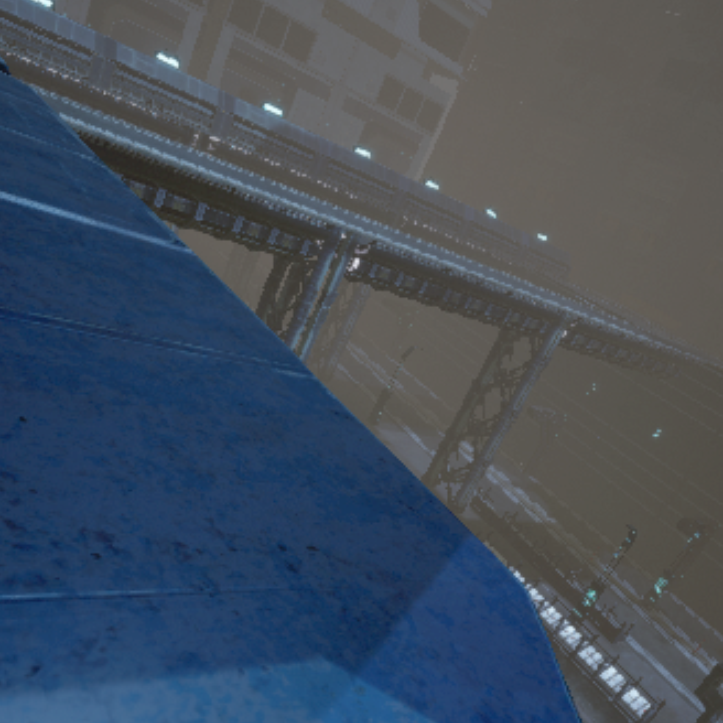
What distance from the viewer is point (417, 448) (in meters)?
44.3

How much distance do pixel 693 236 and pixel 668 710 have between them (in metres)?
42.5

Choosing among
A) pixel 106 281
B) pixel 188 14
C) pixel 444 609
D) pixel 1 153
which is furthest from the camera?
pixel 188 14

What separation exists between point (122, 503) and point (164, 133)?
38.2 meters

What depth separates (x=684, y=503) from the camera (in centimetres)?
4074

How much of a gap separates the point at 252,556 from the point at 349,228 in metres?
24.3

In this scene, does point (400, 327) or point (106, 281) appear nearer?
point (106, 281)

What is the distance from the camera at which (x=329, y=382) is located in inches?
1925

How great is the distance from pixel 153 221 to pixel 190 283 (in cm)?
71

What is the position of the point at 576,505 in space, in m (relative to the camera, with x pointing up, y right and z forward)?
(-9.79, 14.29, 46.25)

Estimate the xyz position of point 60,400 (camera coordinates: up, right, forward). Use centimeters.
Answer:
(-7, -52, 121)

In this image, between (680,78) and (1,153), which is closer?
(1,153)

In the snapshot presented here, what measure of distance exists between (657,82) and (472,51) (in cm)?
2141

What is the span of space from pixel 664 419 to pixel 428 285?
2210cm

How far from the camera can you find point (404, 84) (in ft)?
232

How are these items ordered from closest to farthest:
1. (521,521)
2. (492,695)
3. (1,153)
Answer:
1. (492,695)
2. (1,153)
3. (521,521)

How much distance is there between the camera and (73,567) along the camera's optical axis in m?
0.84

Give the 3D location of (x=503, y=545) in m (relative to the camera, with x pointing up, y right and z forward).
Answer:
(-9.82, 7.48, 36.29)

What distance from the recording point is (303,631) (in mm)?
908

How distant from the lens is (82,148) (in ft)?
12.0

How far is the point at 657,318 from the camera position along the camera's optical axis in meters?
60.1

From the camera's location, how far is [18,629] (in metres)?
0.72

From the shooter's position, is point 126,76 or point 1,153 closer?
point 1,153
